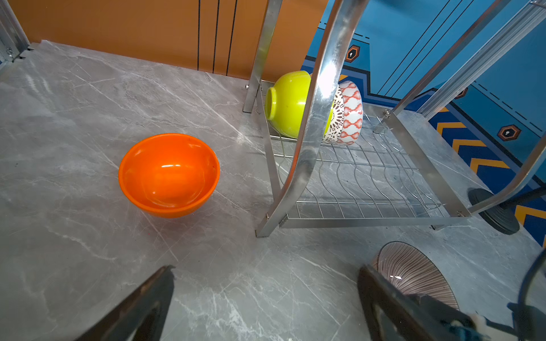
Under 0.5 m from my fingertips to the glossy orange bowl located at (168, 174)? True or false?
true
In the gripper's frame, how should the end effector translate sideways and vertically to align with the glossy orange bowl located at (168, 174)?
left 0.136 m; down 0.040 m
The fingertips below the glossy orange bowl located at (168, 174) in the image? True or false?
true
